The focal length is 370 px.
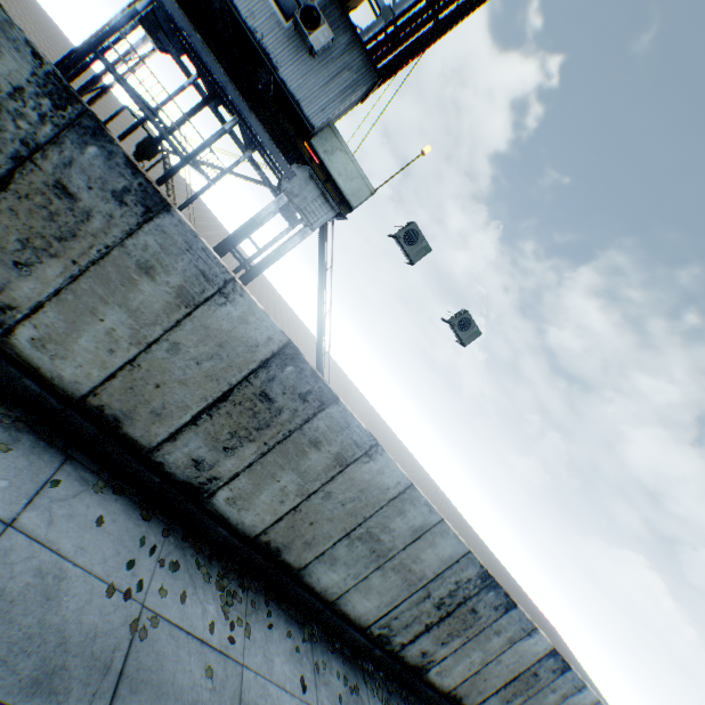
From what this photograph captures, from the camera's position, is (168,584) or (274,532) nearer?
(168,584)

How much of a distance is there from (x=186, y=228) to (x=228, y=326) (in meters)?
1.42

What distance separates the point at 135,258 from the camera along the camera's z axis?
4.79 metres

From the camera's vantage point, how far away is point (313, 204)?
9.63 m

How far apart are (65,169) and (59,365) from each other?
2544mm

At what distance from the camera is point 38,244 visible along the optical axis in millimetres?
4513

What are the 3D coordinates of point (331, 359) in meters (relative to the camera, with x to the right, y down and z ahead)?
(-2.85, 0.97, 48.29)

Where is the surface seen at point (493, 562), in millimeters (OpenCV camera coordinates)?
(21358, 32005, 56036)

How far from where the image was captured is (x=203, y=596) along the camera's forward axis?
18.6 feet

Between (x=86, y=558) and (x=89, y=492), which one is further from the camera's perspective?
(x=89, y=492)

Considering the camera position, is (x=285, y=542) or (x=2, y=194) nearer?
(x=2, y=194)

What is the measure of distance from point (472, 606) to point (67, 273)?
1021cm

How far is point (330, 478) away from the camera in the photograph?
657 centimetres

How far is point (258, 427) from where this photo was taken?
5.95 m

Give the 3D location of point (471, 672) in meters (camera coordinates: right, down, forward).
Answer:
(3.01, 8.12, 9.38)

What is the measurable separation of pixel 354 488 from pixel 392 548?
178 cm

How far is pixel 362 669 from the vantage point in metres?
7.94

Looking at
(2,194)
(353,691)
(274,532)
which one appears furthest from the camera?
(353,691)

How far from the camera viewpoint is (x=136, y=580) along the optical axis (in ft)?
16.0

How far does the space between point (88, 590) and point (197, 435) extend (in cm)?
219

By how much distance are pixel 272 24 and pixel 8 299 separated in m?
6.89

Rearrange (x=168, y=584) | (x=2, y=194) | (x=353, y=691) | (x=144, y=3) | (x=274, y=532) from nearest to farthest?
(x=2, y=194), (x=168, y=584), (x=274, y=532), (x=353, y=691), (x=144, y=3)

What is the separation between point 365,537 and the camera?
7.19 meters
